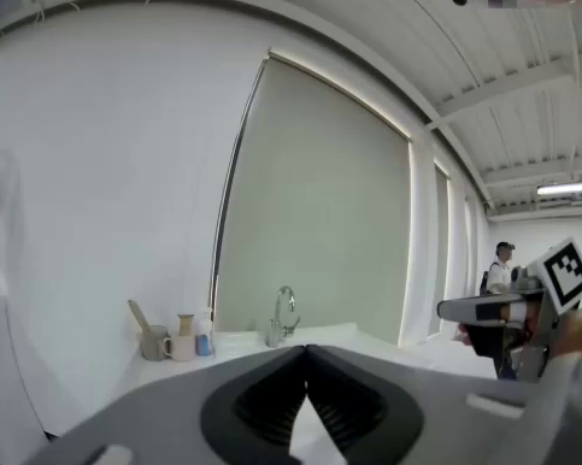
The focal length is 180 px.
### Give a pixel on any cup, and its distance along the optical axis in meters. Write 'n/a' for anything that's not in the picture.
(154,345), 0.4 meters

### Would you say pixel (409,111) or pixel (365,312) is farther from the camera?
pixel (409,111)

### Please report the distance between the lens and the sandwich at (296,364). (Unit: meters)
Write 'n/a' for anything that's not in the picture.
n/a

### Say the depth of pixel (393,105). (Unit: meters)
~1.4 meters

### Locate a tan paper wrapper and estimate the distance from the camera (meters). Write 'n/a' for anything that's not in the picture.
n/a

